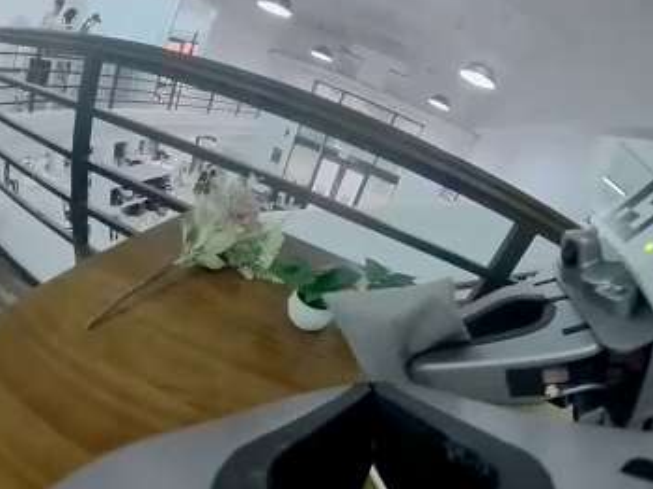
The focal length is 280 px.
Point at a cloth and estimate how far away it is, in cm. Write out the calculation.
Position in the image: (385, 329)
Edge pixels: (347, 340), (463, 326)
Size in the image = √((463 - 347)² + (340 - 326)²) = 117 px
Physical size ≈ 6.7 cm
Distance from the camera = focal length · physical size / size in the image = 280 · 6.7 / 117 = 16.0 cm
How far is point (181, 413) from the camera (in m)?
0.200
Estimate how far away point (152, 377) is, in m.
0.212
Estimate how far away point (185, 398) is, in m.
0.214
